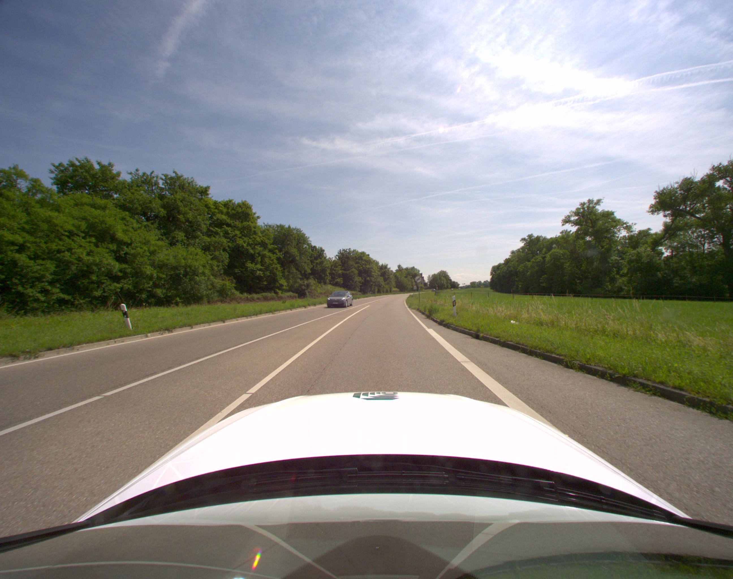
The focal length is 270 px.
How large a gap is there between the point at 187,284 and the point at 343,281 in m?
47.5

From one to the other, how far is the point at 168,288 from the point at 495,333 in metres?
23.3

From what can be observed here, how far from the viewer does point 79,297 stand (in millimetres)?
13516

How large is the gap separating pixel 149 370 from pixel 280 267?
1151 inches

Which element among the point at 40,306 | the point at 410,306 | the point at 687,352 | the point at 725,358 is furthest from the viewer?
the point at 410,306

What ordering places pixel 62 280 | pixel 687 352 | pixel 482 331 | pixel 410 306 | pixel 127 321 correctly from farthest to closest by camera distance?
pixel 410 306 > pixel 62 280 > pixel 127 321 > pixel 482 331 > pixel 687 352

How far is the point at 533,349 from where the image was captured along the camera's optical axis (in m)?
6.36

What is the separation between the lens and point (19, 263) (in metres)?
11.1

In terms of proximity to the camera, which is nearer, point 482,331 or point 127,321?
point 482,331

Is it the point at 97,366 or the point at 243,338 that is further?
the point at 243,338

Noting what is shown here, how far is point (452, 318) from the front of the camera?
1149 cm

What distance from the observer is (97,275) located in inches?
554

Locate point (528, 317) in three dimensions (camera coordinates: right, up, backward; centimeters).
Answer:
(549, -103, -957)

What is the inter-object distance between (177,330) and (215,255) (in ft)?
53.7

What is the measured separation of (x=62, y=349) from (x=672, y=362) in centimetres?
1296

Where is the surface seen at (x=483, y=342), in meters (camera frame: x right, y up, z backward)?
(3.23, -1.56, -7.95)

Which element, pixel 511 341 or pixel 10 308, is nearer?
pixel 511 341

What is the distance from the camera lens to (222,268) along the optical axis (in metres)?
25.4

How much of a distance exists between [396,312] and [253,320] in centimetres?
951

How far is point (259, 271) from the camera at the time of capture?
31.1 metres

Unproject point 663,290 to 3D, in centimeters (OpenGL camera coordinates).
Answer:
(6774, -63, -6368)

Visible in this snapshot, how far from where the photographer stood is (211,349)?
7234mm

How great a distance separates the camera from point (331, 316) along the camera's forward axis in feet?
53.7
